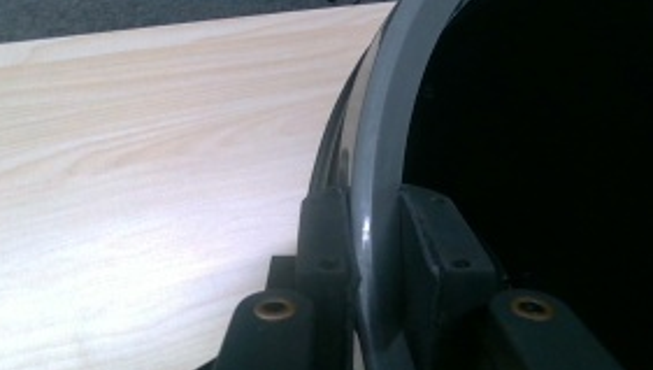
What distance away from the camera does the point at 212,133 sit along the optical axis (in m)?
0.41

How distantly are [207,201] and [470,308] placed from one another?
334 millimetres

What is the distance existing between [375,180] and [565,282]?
0.554 ft

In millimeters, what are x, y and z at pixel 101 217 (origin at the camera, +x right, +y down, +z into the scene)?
(-166, 24, 368)

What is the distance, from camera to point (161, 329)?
35.5cm

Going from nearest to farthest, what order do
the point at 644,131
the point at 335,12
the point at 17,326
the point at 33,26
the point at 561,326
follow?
the point at 561,326, the point at 644,131, the point at 17,326, the point at 335,12, the point at 33,26

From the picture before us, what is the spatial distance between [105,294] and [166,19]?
0.95 m

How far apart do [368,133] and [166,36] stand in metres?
0.37

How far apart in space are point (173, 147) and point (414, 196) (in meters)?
0.33

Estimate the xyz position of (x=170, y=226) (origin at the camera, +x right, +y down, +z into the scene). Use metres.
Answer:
(-0.117, 0.032, 0.378)

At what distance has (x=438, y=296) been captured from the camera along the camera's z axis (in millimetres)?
75

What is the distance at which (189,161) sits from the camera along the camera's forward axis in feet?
1.30

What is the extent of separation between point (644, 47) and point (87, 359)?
1.196 feet

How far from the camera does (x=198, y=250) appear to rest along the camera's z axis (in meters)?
0.38

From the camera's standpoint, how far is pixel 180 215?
38.2 centimetres

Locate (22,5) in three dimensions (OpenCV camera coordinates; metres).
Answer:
(-0.660, -0.388, 1.092)

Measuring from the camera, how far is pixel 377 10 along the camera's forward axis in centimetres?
48.0

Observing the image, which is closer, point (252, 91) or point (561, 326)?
point (561, 326)

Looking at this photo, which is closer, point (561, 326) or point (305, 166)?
point (561, 326)

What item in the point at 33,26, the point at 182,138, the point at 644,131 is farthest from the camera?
the point at 33,26

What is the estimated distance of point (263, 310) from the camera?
0.232 feet

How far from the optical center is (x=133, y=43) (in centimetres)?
41.4

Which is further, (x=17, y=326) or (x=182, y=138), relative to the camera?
(x=182, y=138)
